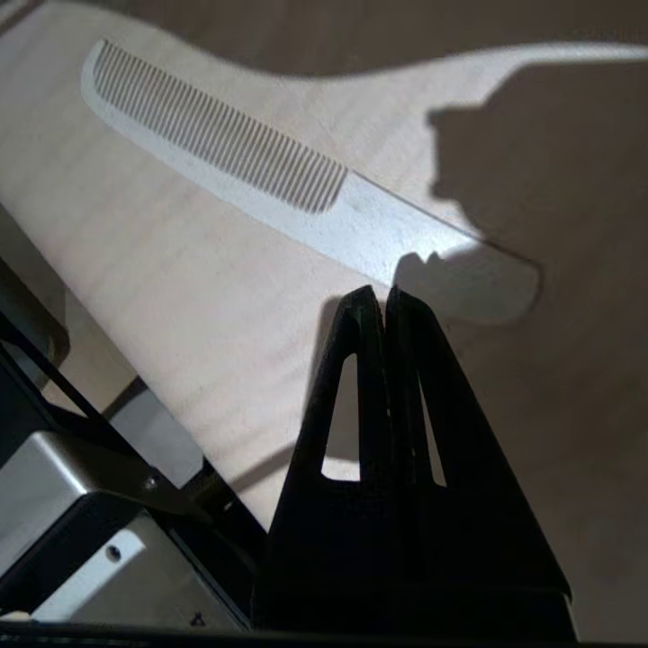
Prompt: From this photo, how wide is the comb (inches)?
Response: 1.1

Prompt: Say the depth of the comb. Give it in inches.
Response: 7.0

